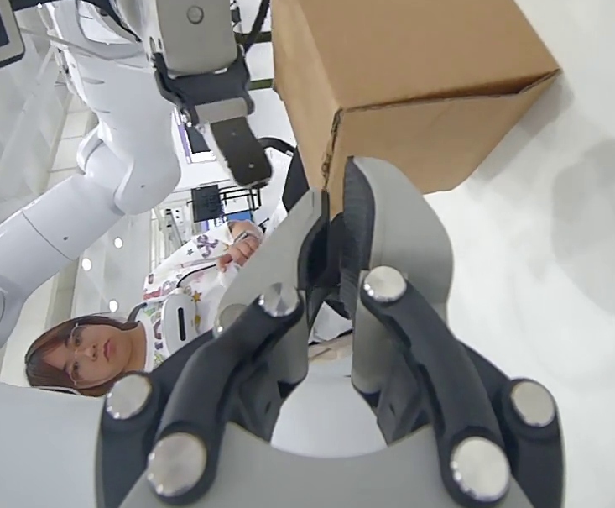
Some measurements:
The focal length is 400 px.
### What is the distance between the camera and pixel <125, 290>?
543.5 centimeters

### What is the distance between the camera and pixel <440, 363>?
7.3 centimeters

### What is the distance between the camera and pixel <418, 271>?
9.0 centimeters

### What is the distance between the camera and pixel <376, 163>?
10.4 centimeters

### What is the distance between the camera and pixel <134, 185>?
54.2 centimeters

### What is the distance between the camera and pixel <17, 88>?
560.1 centimeters

